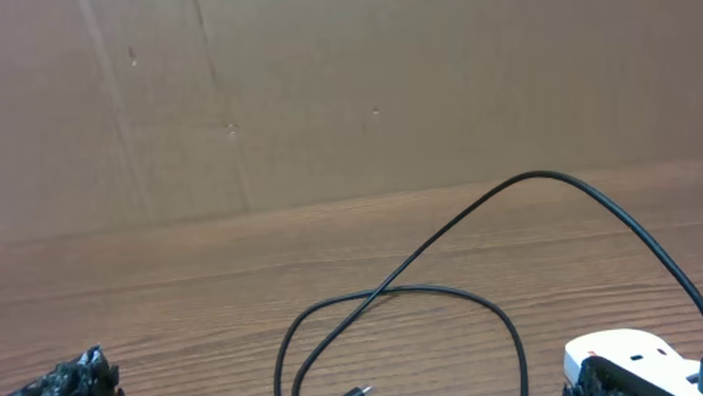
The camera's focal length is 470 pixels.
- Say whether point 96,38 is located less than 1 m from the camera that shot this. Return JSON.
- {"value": true}
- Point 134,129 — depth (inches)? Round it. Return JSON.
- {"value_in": 24}
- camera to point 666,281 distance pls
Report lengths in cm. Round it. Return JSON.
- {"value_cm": 39}
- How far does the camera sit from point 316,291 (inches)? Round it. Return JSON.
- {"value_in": 18}
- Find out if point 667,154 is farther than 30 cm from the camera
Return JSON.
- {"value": true}
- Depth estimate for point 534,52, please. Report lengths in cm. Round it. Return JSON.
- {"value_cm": 56}
